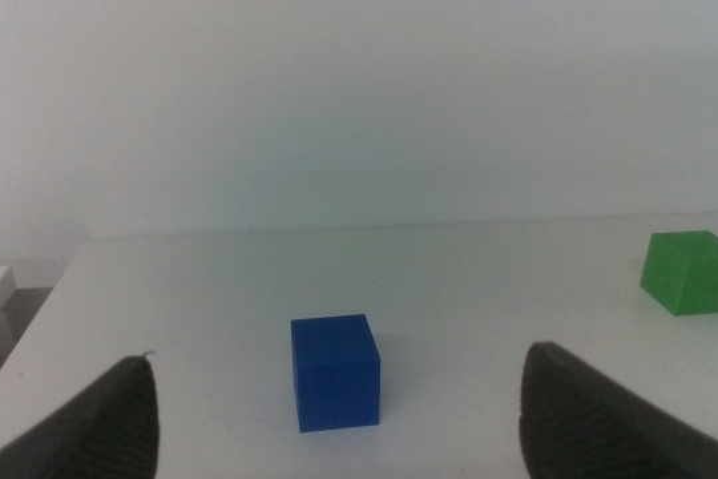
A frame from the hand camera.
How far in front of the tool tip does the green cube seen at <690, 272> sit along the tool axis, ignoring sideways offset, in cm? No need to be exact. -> Around 31 cm.
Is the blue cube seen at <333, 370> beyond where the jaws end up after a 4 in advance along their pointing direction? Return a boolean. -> True
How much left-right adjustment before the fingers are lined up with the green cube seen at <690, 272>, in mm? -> 278 mm right.
